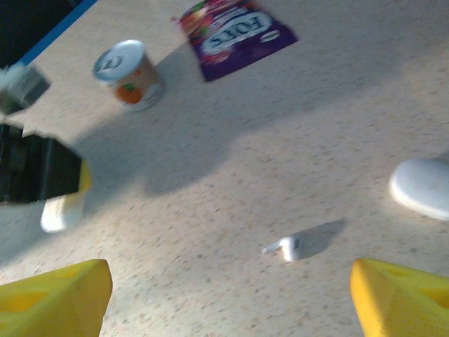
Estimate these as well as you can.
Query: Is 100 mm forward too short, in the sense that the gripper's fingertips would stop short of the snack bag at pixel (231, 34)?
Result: Yes
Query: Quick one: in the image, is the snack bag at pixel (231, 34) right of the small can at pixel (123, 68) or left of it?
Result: Right
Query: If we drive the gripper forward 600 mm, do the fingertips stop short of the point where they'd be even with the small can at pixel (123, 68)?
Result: No
